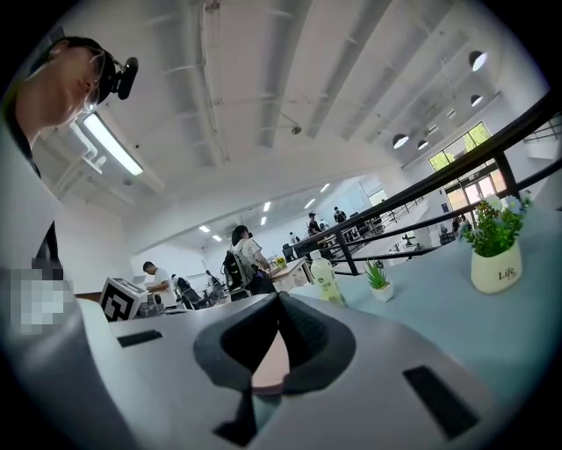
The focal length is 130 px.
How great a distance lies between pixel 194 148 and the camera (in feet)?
7.055

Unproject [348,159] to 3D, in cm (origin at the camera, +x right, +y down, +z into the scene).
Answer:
(227.0, -220.7, 379.9)

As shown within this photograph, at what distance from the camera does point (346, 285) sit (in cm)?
51.7

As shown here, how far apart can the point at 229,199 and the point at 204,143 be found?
1280mm

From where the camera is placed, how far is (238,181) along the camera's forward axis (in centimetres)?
288.8

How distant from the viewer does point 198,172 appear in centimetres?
269.4

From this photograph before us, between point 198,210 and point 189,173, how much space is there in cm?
96.4

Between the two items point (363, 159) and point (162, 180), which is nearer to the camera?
point (162, 180)

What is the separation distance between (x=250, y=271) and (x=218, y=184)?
2282mm

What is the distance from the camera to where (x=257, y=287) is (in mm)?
1335

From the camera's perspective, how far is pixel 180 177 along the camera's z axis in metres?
2.550

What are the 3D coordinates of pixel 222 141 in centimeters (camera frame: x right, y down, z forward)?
(-113.9, -171.8, 227.0)

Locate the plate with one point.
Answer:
(270, 365)

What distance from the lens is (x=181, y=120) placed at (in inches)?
59.60

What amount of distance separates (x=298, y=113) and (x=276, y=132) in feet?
2.361

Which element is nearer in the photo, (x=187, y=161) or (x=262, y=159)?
(x=187, y=161)

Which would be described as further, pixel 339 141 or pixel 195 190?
pixel 339 141

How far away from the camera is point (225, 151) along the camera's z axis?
255.0 cm
